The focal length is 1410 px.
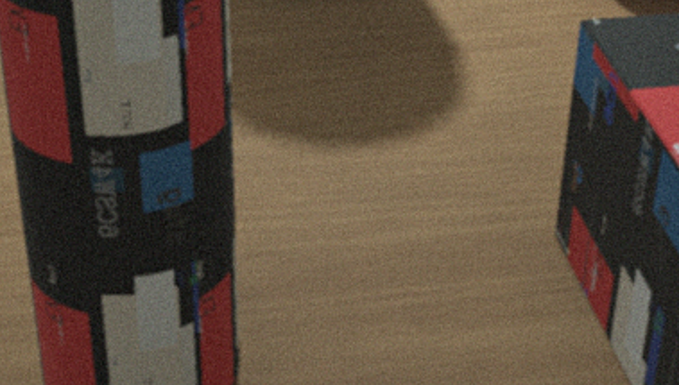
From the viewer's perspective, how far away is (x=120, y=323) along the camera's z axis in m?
0.341

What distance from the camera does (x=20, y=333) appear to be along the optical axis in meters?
0.401

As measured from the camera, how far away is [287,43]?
549 millimetres

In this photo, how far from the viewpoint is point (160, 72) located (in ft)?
1.003

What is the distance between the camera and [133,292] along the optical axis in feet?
1.102

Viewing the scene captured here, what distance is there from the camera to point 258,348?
398mm

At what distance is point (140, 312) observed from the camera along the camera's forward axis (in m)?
0.339

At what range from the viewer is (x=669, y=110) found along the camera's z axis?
0.359 metres

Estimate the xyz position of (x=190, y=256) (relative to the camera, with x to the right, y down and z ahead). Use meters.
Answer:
(-0.036, 0.015, 0.337)

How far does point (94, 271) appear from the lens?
332mm
